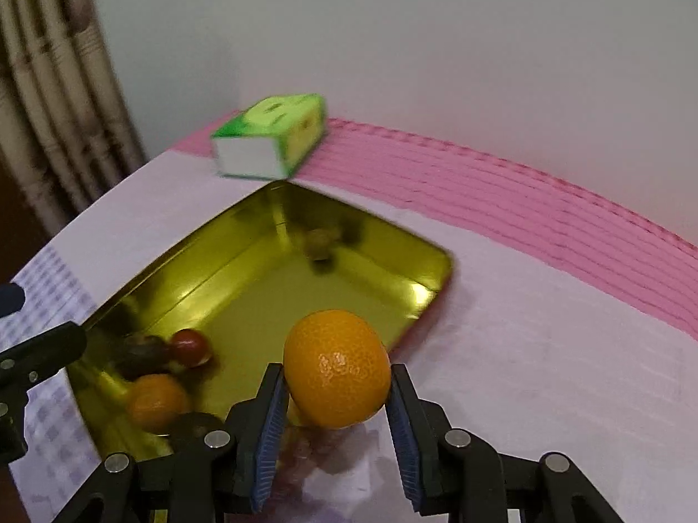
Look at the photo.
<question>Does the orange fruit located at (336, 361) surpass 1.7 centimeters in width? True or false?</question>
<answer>True</answer>
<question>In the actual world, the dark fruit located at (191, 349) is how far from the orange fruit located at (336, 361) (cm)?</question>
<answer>15.0</answer>
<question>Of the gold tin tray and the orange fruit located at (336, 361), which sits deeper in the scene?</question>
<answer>gold tin tray</answer>
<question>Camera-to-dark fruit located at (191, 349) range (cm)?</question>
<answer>21.3</answer>
